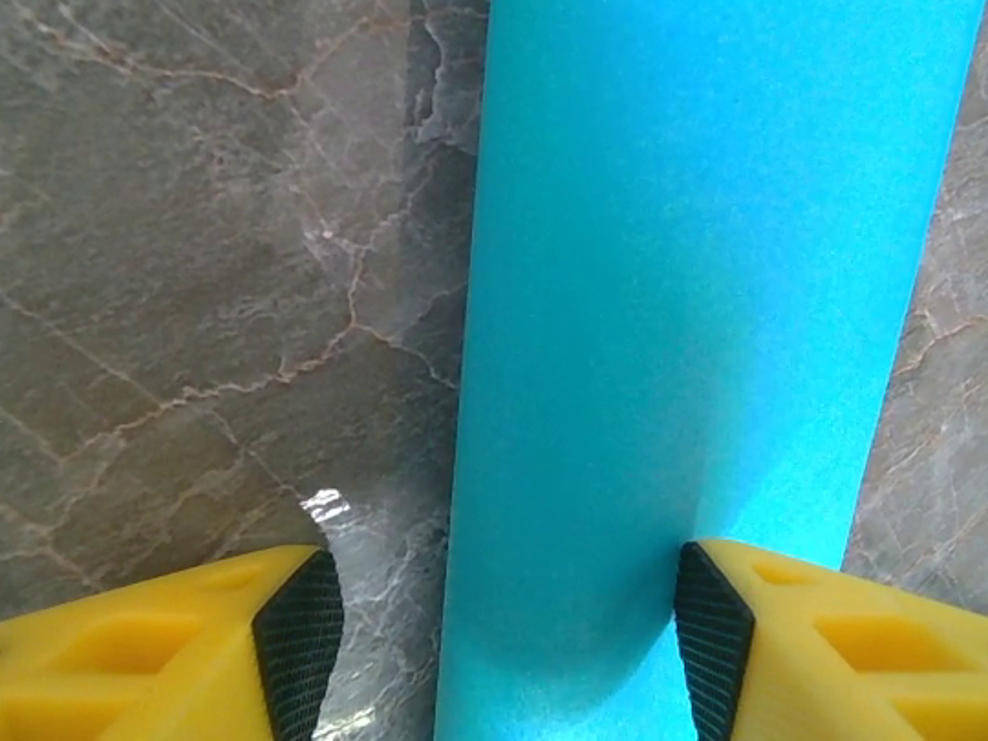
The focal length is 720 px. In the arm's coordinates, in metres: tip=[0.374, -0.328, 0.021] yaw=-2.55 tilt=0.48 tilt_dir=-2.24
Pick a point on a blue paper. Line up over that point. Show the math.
Blue paper: pixel (730, 46)
Going straight down, the gripper lands at: (498, 566)
Gap right in the image ~ 0.033 m
Gap up in the image ~ 0.065 m
Image right, in the arm's axes = (cos(yaw), sin(yaw)) = (cos(-2.55), sin(-2.55)) = (-0.830, -0.558)
Image up, in the arm's axes = (-sin(yaw), cos(yaw)) = (0.558, -0.830)
Move = gap right * image right + gap up * image up = 0.033 * (-0.830, -0.558) + 0.065 * (0.558, -0.830) = (0.009, -0.072) m
Target = tip + move = (0.374, -0.328) + (0.009, -0.072) = (0.383, -0.400) m
Length of the move = sqrt(0.009**2 + (-0.072)**2) = 0.073 m
Already lined up (within 0.02 m)? 0.073 >= 0.02, so no
